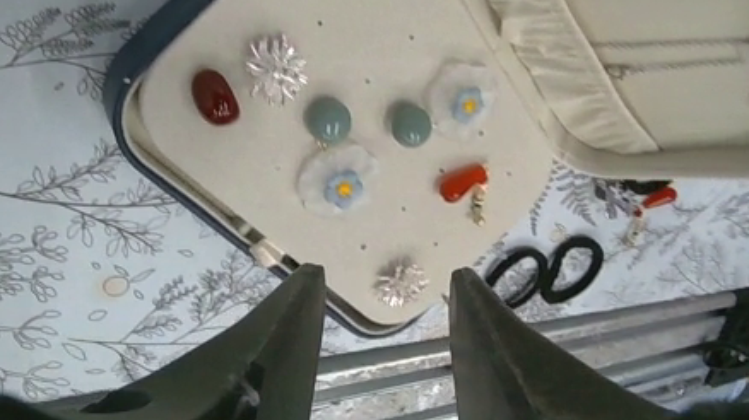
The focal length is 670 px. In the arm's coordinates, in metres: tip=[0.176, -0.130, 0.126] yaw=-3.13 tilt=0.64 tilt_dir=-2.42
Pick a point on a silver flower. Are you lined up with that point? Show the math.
Silver flower: pixel (274, 69)
Where the gripper would land if lowered straight down: (252, 148)
Error right in the image ≈ 0.008 m
Error up in the image ≈ 0.026 m
Image right, in the arm's axes = (cos(yaw), sin(yaw)) = (cos(-3.13), sin(-3.13)) = (-1.000, -0.012)
Image up, in the arm's axes = (-sin(yaw), cos(yaw)) = (0.012, -1.000)
Move = error right · image right + error up · image up = 0.008 · (-1.000, -0.012) + 0.026 · (0.012, -1.000) = (-0.008, -0.026) m
Target = tip + move = (0.176, -0.130) + (-0.008, -0.026) = (0.168, -0.156) m
Distance to move = √((-0.008)² + (-0.026)²) = 0.027 m
Lined up (within 0.02 m)? 0.027 ≥ 0.02, so no
